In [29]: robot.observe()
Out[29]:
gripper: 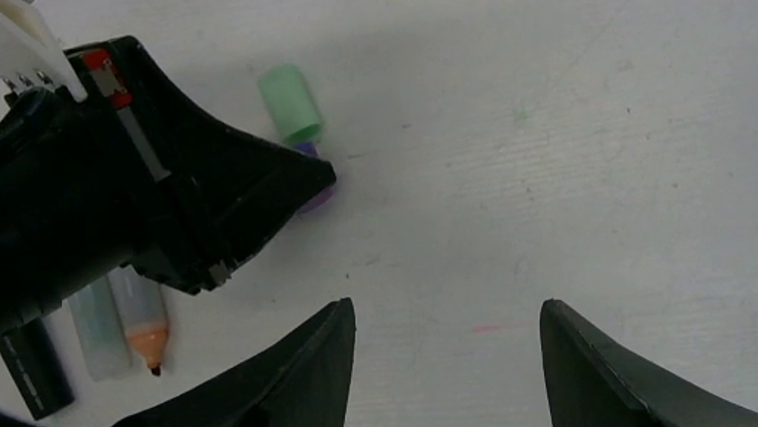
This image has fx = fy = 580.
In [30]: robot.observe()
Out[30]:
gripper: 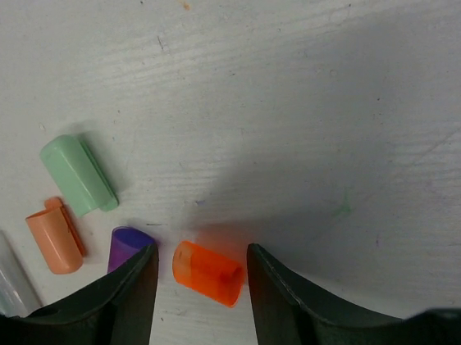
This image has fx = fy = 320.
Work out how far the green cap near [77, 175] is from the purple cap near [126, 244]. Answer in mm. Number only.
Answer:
42
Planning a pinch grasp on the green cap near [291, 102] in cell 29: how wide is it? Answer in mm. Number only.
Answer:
25
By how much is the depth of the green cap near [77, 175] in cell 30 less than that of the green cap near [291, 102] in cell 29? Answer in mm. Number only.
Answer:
154
